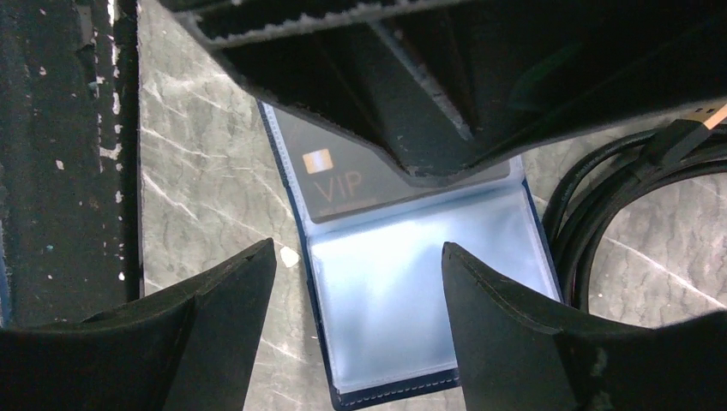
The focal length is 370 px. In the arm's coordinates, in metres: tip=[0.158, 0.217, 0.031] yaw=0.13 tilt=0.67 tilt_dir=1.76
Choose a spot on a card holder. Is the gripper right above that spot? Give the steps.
Card holder: pixel (377, 222)
Going straight down, the gripper lands at: (359, 237)
Gap right in the image ~ 0.008 m
Gap up in the image ~ 0.007 m
Image right, in the arm's axes = (cos(yaw), sin(yaw)) = (cos(0.13), sin(0.13)) = (0.992, 0.130)
Image up, in the arm's axes = (-sin(yaw), cos(yaw)) = (-0.130, 0.992)
Move = gap right * image right + gap up * image up = 0.008 * (0.992, 0.130) + 0.007 * (-0.130, 0.992) = (0.007, 0.008) m
Goal = tip + move = (0.158, 0.217) + (0.007, 0.008) = (0.165, 0.225) m
Length of the move = sqrt(0.007**2 + 0.008**2) = 0.011 m
Lined up (within 0.02 m)? 0.011 < 0.02, so yes
